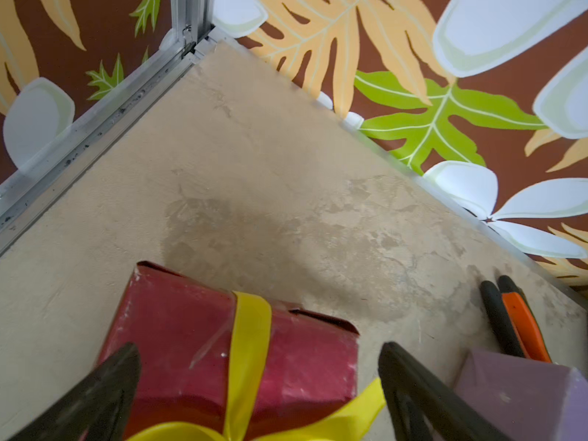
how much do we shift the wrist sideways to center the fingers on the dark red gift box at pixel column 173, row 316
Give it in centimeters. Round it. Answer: left 4
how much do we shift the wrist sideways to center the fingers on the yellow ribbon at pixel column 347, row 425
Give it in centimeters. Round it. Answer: right 4
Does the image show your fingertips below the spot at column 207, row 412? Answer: no
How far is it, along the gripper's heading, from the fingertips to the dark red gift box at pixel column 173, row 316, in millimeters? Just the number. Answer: 25
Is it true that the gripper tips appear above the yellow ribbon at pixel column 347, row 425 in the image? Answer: yes
